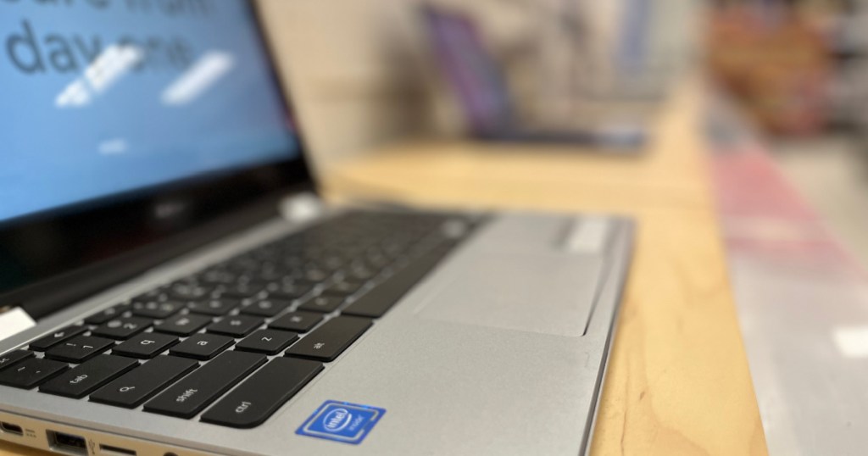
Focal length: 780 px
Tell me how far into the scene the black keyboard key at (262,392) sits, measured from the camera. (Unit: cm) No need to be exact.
18

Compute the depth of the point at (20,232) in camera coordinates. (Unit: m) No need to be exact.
0.22

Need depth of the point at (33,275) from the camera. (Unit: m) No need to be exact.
0.22

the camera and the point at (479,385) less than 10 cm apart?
no

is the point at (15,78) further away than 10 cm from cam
yes

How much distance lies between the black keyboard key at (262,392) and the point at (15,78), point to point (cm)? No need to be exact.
13

